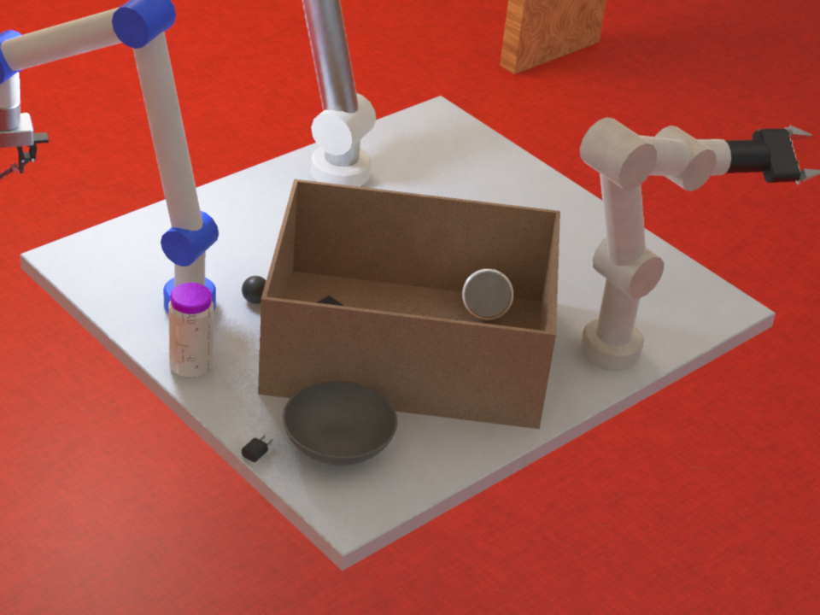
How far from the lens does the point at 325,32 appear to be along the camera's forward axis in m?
2.61

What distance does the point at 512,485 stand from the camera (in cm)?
331.1

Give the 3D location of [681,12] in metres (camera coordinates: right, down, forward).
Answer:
(0.829, -0.902, 5.029)

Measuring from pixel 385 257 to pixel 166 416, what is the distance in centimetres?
102.9

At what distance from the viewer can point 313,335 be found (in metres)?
2.25

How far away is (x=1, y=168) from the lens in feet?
13.30

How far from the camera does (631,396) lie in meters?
2.40

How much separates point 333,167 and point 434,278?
0.32m

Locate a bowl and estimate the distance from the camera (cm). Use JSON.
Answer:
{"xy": [339, 422], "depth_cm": 228.2}

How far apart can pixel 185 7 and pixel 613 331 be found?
2.72 metres

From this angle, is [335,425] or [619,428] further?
[619,428]

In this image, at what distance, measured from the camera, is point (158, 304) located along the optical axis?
2464mm

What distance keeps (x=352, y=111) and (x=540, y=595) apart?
39.54 inches

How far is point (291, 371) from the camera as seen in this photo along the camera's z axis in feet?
7.51

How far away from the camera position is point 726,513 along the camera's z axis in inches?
129.82

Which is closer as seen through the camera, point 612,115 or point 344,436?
point 344,436

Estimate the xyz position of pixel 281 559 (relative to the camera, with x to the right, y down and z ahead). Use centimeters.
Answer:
(-24.2, 47.4, 310.0)
